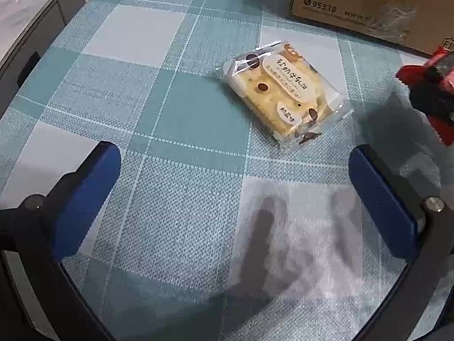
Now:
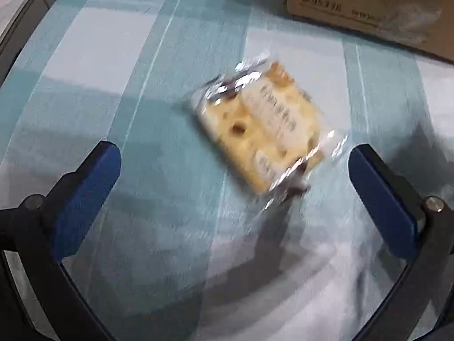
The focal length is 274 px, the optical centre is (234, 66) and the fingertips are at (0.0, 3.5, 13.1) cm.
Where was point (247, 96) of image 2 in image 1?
[266, 66]
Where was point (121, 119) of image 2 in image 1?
[160, 85]
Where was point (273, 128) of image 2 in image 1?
[289, 88]
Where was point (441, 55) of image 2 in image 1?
[421, 50]
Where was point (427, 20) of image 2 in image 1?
[405, 18]
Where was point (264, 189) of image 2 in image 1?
[285, 129]
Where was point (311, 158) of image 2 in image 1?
[321, 113]
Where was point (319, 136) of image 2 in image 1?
[325, 97]
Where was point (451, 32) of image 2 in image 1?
[427, 28]
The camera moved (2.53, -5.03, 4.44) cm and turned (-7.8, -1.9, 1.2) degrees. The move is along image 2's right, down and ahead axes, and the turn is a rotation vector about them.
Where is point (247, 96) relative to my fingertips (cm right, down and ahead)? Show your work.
Same point in image 1: (266, 66)
Lens distortion: small
Corrected for the turn = (266, 66) rotated by (7.8, 1.9, -1.2) degrees = (275, 28)
Parallax in y = 28 - 96 = -68 px
Pixels from centre = 28 - 66 = -38 px
Depth = (focal length · move down - pixels from centre · move ahead) / parallax = (274 · (-5.03) - (-38) · 4.44) / (-68) = (-1378.22 - (-168.72)) / (-68) = -1209.5 / (-68) = 17.8 cm
Right of the camera = (x - centre x) · depth / focal length = (247 - 234) · 17.8 / 274 = 0.8 cm
Down from the camera = (y - centre y) · depth / focal length = (96 - 66) · 17.8 / 274 = 1.9 cm
From the fingertips = (right, down, depth) - fingertips = (0.8, 1.9, 17.8) - (0.0, 3.5, 13.1) = (0.8, -1.6, 4.7) cm
Between the fingers? no
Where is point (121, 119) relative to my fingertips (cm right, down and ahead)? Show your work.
Same point in image 1: (160, 85)
Lens distortion: large, but it mostly cancels out here
Corrected for the turn = (160, 85) rotated by (7.8, 1.9, -1.2) degrees = (170, 49)
Parallax in y = 49 - 119 = -70 px
Pixels from centre = 49 - 66 = -17 px
Depth = (focal length · move down - pixels from centre · move ahead) / parallax = (274 · (-5.03) - (-17) · 4.44) / (-70) = (-1378.22 - (-75.48)) / (-70) = -1302.74 / (-70) = 18.6 cm
Right of the camera ≈ -8.3 cm
Down from the camera ≈ 3.9 cm
From the fingertips = (right, down, depth) - fingertips = (-8.3, 3.9, 18.6) - (0.0, 3.5, 13.1) = (-8.3, 0.4, 5.5) cm
Between the fingers? no
